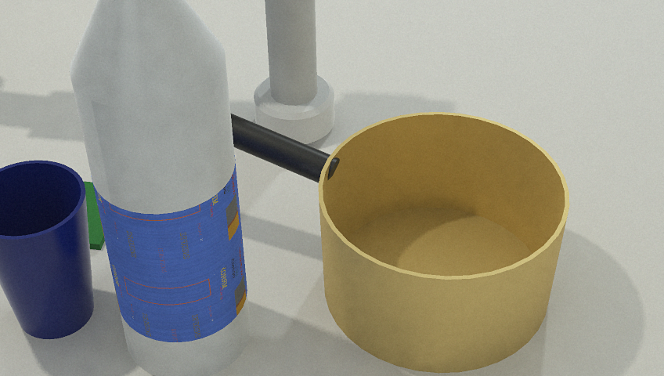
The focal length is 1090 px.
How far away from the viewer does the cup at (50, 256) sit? 70.9 centimeters
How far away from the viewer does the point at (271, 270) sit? 81.8 centimeters
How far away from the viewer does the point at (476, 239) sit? 83.4 centimeters
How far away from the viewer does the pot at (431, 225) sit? 84.6 centimeters
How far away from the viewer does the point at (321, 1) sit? 109.6 centimeters
